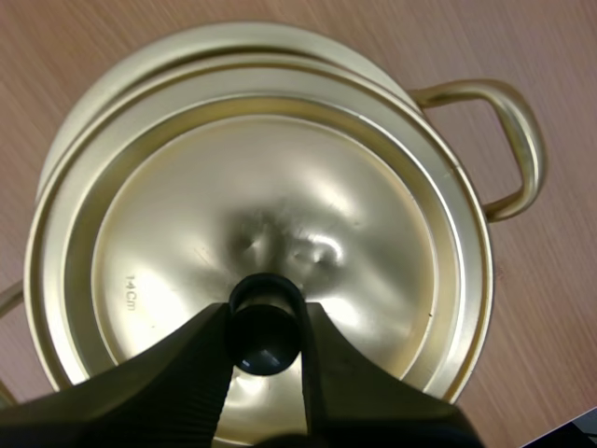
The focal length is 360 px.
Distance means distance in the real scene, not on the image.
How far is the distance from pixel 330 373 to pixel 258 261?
74 mm

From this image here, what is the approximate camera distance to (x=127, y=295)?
0.459 ft

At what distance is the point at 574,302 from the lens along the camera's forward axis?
8.94 inches

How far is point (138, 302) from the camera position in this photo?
14.0 cm

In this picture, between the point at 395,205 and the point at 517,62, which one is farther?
the point at 517,62

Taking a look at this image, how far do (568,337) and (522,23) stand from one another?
193 mm

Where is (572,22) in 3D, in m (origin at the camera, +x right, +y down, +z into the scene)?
(0.146, -0.109, 0.196)

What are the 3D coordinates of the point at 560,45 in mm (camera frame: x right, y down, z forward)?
(141, -98, 198)

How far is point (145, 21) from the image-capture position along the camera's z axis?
186mm

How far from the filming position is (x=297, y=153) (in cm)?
13.2

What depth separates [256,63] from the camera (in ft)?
0.395

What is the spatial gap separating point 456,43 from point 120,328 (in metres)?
0.215

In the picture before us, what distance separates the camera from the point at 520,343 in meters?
0.230

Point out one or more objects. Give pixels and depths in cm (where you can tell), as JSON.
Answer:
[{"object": "lid", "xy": [281, 206], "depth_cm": 13.6}, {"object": "looped handle", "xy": [515, 140]}, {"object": "little black knob", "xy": [266, 329], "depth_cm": 11.0}]

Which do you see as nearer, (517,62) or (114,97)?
(114,97)

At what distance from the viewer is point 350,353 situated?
0.082 metres

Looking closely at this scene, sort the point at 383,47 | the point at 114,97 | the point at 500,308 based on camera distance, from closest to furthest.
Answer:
the point at 114,97 < the point at 383,47 < the point at 500,308
